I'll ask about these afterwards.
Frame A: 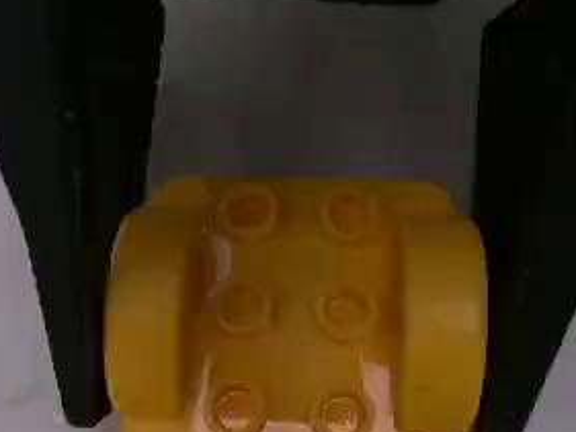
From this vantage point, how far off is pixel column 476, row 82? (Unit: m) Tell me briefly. It's about 0.169 m away.
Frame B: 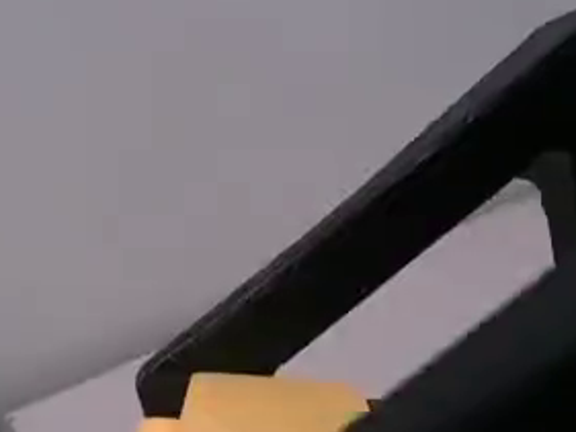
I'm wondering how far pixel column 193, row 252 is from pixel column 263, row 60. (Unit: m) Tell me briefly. The distance is about 0.131 m.
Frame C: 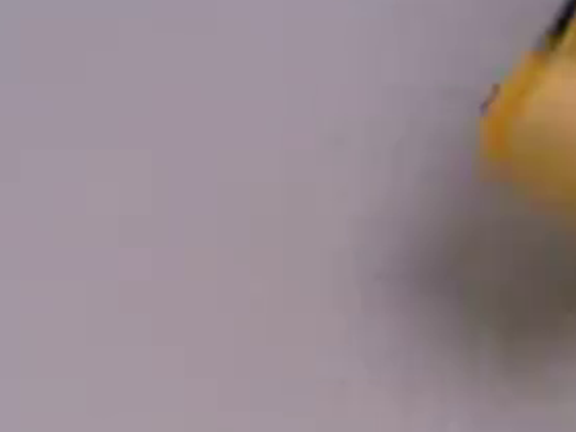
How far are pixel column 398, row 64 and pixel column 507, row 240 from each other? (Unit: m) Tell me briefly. Around 0.102 m.
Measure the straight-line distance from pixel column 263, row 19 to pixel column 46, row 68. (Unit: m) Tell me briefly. approx 0.100 m
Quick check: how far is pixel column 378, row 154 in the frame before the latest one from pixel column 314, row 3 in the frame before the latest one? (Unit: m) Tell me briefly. It's about 0.135 m.
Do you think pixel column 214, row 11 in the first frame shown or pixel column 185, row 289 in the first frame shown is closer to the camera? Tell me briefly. Pixel column 185, row 289 in the first frame shown is in front.
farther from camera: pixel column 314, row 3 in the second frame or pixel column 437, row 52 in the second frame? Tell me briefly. Pixel column 437, row 52 in the second frame is the more distant one.
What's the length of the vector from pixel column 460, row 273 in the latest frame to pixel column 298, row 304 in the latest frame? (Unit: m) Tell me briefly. Straight line: 0.060 m.
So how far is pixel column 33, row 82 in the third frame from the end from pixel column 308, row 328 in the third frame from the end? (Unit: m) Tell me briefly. Around 0.049 m, point to point.
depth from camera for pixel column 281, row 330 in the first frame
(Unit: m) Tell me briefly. Roughly 0.114 m from the viewpoint.
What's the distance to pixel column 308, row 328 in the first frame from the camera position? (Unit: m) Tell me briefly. 0.114 m.
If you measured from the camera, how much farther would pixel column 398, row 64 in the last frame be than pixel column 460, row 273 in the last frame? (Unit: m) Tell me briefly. It's 0.081 m deeper.
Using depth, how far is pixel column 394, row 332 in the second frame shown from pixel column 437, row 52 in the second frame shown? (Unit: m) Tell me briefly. 0.209 m or so.
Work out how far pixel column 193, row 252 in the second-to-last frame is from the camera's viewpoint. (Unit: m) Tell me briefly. 0.535 m or so.
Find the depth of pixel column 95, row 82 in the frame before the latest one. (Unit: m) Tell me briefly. Estimated at 0.442 m.
